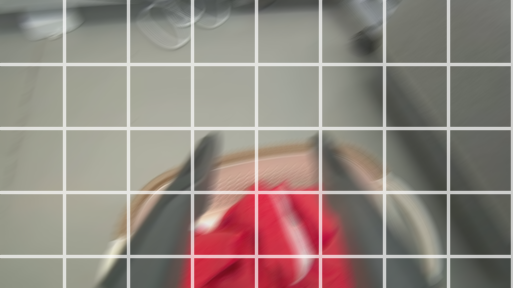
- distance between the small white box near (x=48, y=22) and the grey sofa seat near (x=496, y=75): 77.9 centimeters
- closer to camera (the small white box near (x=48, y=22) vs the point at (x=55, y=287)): the point at (x=55, y=287)
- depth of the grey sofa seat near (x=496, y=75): 27.9 centimeters
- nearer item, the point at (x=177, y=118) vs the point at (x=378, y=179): the point at (x=378, y=179)
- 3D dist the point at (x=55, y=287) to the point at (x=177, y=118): 29.0 centimeters
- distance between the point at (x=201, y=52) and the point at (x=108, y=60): 18.8 centimeters
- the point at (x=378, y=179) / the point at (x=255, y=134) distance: 24.4 centimeters
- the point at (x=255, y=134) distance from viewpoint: 47.2 centimeters
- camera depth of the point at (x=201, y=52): 54.7 centimeters
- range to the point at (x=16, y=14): 53.0 centimeters
